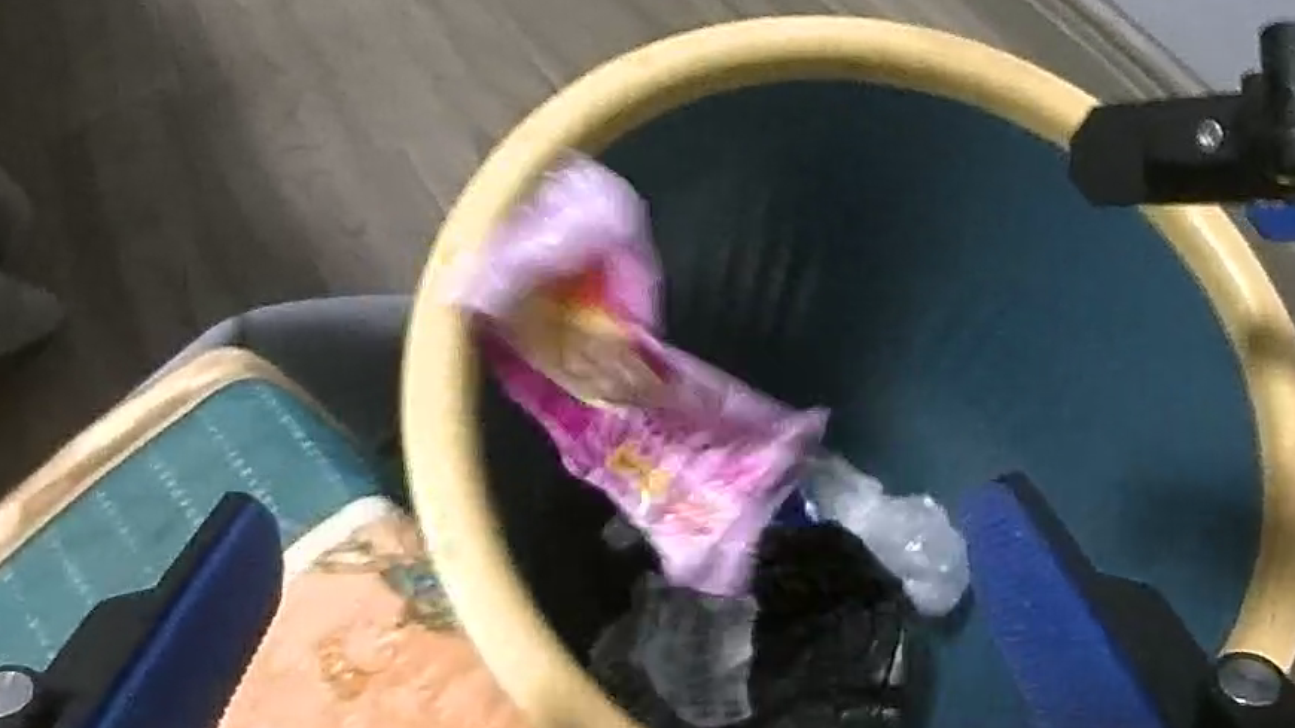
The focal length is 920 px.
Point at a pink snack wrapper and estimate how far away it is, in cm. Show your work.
Pixel: (698, 457)
Edge pixels: (507, 221), (767, 523)
Size in the image = √((767 − 507)² + (523 − 221)²) = 399 px
Actual size ≈ 10.7 cm
Distance = focal length × actual size / size in the image = 920 × 10.7 / 399 = 24.7 cm
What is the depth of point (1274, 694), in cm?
6.1
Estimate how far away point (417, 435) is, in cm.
20.0
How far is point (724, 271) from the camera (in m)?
0.36
